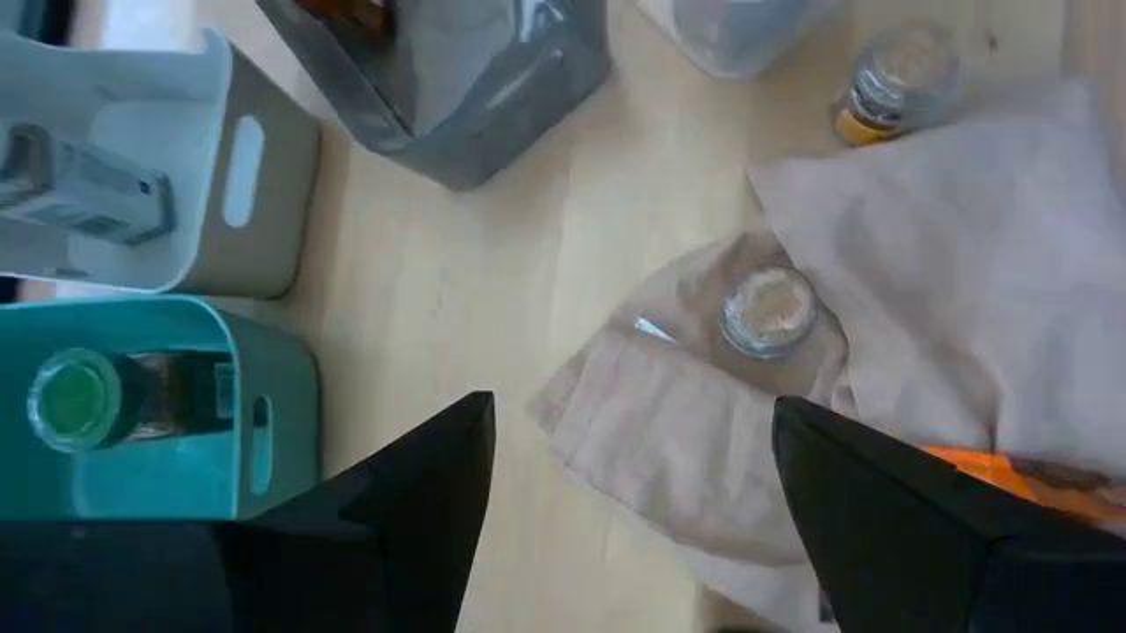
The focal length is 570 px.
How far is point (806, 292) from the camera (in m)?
0.237
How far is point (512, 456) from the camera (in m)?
0.312
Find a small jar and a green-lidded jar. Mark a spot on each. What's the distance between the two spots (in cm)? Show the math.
Small jar: at (767, 315), depth ~ 23.9 cm
Green-lidded jar: at (74, 396), depth ~ 23.9 cm
Gap across the image ~ 29.5 cm
Depth gap = 23.9 - 23.9 = 0.0 cm
Total distance = sqrt(gap across the image**2 + depth gap**2) = sqrt(29.5**2 + 0.0**2) = 29.5 cm
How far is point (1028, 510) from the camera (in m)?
0.063
